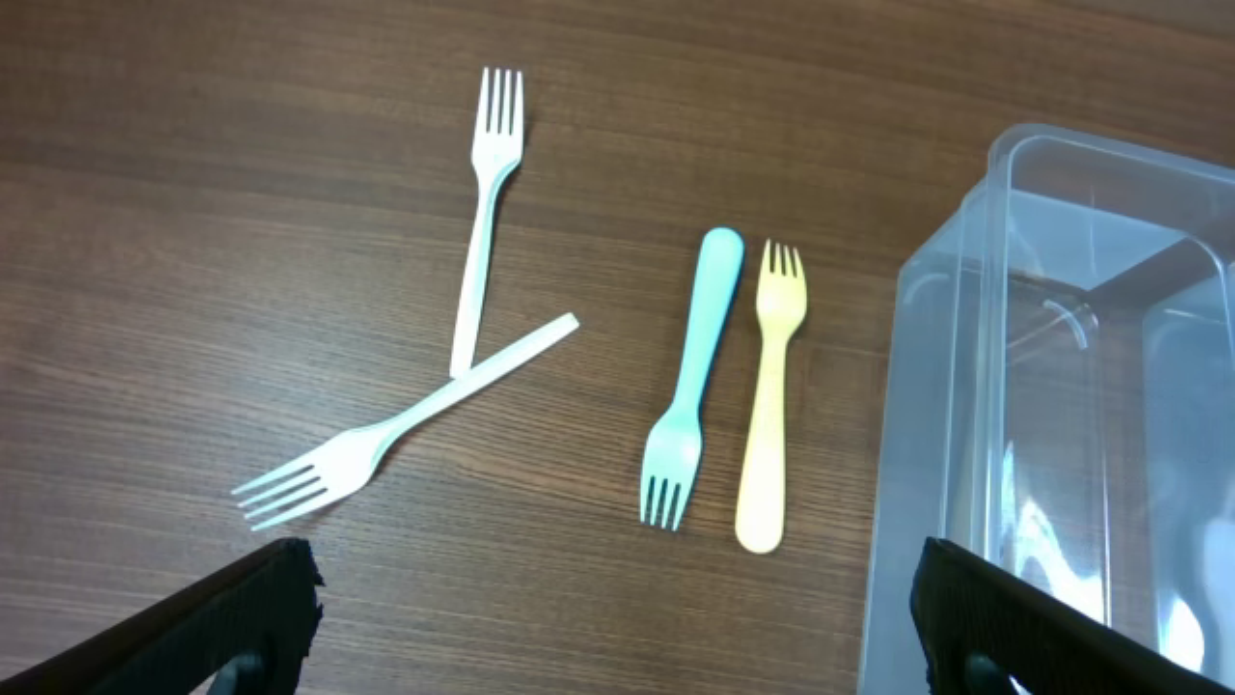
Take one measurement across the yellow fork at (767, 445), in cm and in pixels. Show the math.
Real size ≈ 15.8 cm
Edge pixels: (757, 553), (786, 247)
Size in pixels = sqrt((786 - 757)^2 + (553 - 247)^2) = 307 px
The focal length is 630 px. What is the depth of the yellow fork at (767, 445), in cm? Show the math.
Distance = focal length * real size / size in pixels = 630 * 15.8 / 307 = 32.4 cm
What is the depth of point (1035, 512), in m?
0.30
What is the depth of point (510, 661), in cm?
26.3
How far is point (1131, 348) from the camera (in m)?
0.33
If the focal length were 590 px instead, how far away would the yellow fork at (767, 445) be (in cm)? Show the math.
Distance = focal length * real size / size in pixels = 590 * 15.8 / 307 = 30.4 cm
